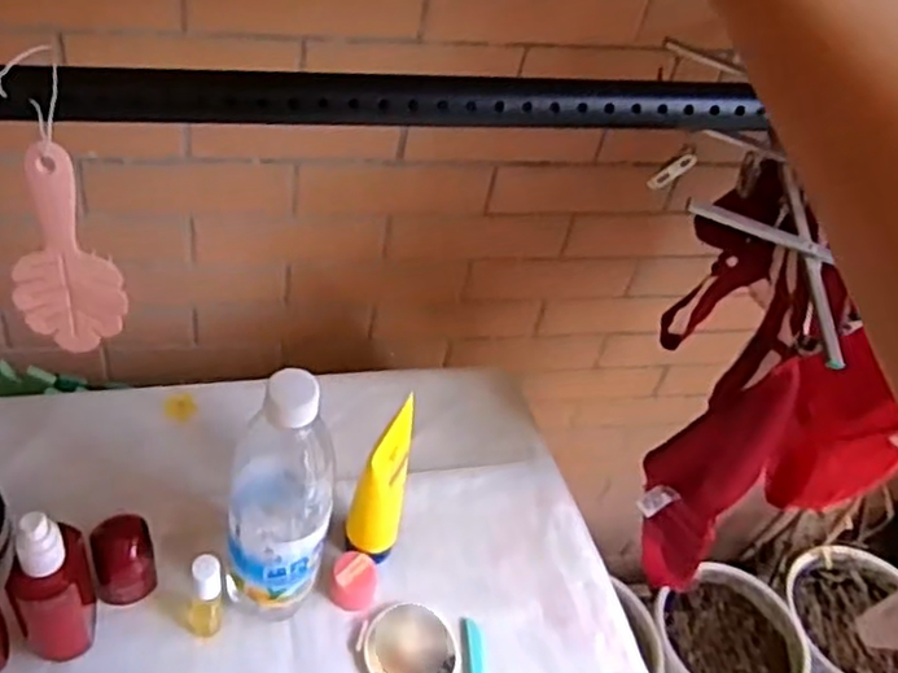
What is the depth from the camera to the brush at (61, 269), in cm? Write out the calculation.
Opposite edges: (31, 145), (114, 337)
Real size across the view ≈ 13.6 cm
Apparent size = sqrt((114 - 31)^2 + (337 - 145)^2) = 209 px
Focal length ≈ 840 px
Depth = focal length * real size / apparent size = 840 * 13.6 / 209 = 54.7 cm
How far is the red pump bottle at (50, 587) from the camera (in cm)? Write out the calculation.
Opposite edges: (36, 511), (61, 663)
Real size across the view ≈ 9.7 cm
Apparent size = sqrt((61 - 36)^2 + (663 - 511)^2) = 154 px
Depth = focal length * real size / apparent size = 840 * 9.7 / 154 = 52.9 cm
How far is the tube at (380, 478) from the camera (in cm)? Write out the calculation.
Opposite edges: (409, 395), (372, 560)
Real size across the view ≈ 12.3 cm
Apparent size = sqrt((409 - 372)^2 + (560 - 395)^2) = 169 px
Depth = focal length * real size / apparent size = 840 * 12.3 / 169 = 61.1 cm
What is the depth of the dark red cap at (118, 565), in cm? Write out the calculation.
Opposite edges: (122, 513), (122, 606)
Real size across the view ≈ 6.7 cm
Apparent size = 606 - 513 = 93 px
Depth = focal length * real size / apparent size = 840 * 6.7 / 93 = 60.5 cm
